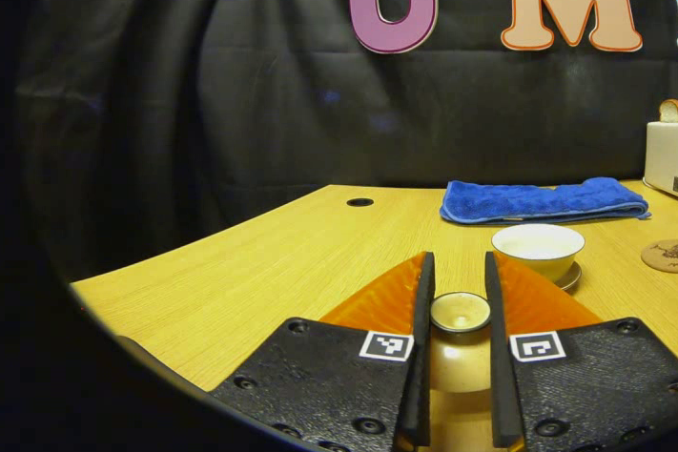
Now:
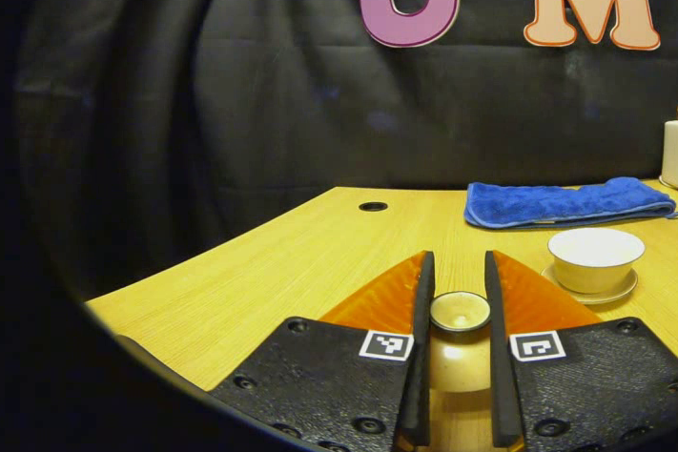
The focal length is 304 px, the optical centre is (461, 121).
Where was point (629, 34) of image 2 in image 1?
[609, 36]
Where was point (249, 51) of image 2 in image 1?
[247, 59]
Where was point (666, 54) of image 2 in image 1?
[649, 55]
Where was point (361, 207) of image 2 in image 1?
[349, 203]
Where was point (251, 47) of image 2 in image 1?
[249, 54]
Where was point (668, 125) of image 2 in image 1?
[650, 126]
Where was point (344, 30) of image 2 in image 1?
[336, 37]
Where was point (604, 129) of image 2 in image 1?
[584, 130]
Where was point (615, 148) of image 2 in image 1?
[597, 149]
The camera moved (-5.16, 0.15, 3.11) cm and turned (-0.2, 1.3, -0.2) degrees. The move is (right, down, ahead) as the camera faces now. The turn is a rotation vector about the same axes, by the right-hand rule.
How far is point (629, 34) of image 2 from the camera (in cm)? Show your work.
Same point in image 1: (609, 36)
Lens distortion: too large to triangulate
Depth by eye ~ 56.9 cm
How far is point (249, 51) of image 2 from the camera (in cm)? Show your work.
Same point in image 1: (247, 59)
Lens distortion: too large to triangulate
Depth by eye ~ 52.3 cm
